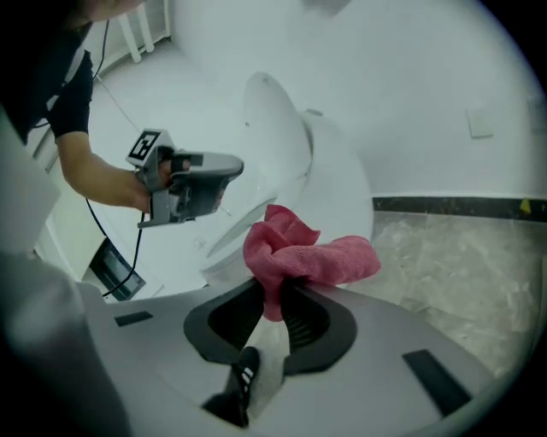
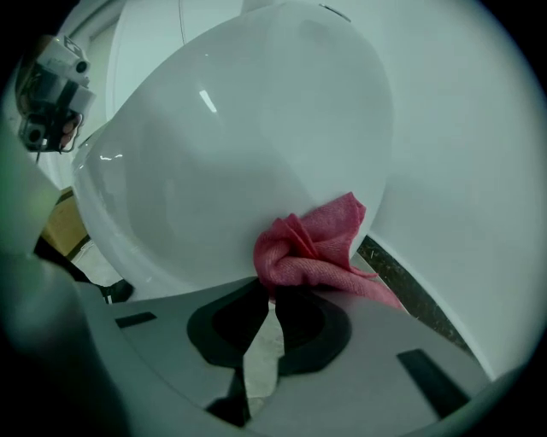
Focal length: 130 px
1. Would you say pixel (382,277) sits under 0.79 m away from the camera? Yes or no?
Yes.
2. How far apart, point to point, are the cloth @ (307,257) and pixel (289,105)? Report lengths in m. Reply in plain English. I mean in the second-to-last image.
The Euclidean distance from the cloth @ (307,257) to pixel (289,105) measures 0.362 m.
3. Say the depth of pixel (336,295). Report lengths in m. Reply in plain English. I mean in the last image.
Seen from the camera, pixel (336,295) lies at a depth of 0.069 m.
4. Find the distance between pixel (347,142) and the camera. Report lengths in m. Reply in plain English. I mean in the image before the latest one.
The image puts pixel (347,142) at a depth of 0.346 m.
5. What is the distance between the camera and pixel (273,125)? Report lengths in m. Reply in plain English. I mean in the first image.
Pixel (273,125) sits 0.389 m from the camera.
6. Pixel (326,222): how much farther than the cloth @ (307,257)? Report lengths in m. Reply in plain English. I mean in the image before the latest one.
The front-to-back separation from the cloth @ (307,257) back to pixel (326,222) is 0.187 m.
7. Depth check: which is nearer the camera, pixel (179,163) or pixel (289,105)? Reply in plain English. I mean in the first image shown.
Between pixel (179,163) and pixel (289,105), the one that comes first in depth is pixel (179,163).
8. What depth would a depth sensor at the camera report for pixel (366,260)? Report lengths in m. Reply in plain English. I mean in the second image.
The range from the camera to pixel (366,260) is 0.386 m.
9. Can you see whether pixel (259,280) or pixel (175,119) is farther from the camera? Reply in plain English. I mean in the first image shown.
Looking at pixel (259,280) and pixel (175,119), the one further back is pixel (175,119).
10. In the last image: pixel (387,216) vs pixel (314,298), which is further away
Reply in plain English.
Measured from the camera, the farther of pixel (387,216) and pixel (314,298) is pixel (387,216).
